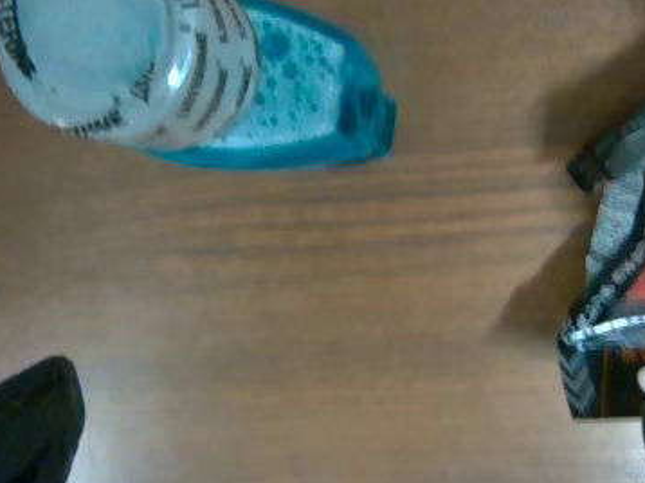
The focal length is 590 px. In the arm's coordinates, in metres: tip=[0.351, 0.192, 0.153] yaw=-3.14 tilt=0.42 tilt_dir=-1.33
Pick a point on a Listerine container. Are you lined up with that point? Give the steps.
Listerine container: pixel (172, 69)
Spot straight below the gripper: (401, 251)
Error right in the image ≈ -0.025 m
Error up in the image ≈ 0.050 m
Image right, in the arm's axes = (cos(yaw), sin(yaw)) = (cos(-3.14), sin(-3.14)) = (-1.000, -0.002)
Image up, in the arm's axes = (-sin(yaw), cos(yaw)) = (0.002, -1.000)
Move = error right · image right + error up · image up = -0.025 · (-1.000, -0.002) + 0.050 · (0.002, -1.000) = (0.025, -0.050) m
Goal = tip + move = (0.351, 0.192) + (0.025, -0.050) = (0.376, 0.142) m
Distance to move = √(0.025² + (-0.050)²) = 0.056 m
Lined up (within 0.02 m)? 0.056 ≥ 0.02, so no
